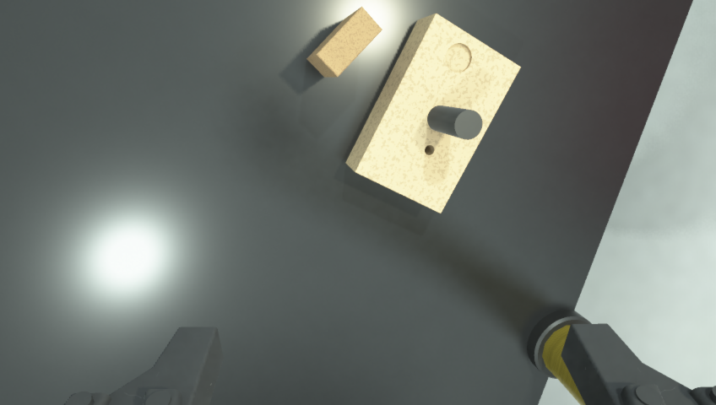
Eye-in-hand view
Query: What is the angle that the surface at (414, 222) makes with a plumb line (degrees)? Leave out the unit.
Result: 90
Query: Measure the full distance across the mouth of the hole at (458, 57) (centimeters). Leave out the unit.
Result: 2.6
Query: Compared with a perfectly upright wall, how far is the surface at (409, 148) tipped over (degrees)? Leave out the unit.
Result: 90
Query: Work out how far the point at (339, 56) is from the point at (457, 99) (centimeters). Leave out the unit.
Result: 12.9
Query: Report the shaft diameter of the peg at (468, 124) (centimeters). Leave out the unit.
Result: 2.5
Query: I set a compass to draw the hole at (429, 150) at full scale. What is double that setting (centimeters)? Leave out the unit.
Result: 1.0
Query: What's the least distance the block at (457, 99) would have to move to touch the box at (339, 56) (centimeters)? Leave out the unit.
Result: 4.3
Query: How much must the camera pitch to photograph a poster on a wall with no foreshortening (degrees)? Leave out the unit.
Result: 71
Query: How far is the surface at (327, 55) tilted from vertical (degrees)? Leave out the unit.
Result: 90
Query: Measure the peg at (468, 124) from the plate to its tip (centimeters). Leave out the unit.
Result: 6.6
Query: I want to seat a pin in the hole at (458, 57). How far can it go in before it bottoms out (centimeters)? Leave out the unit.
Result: 0.4
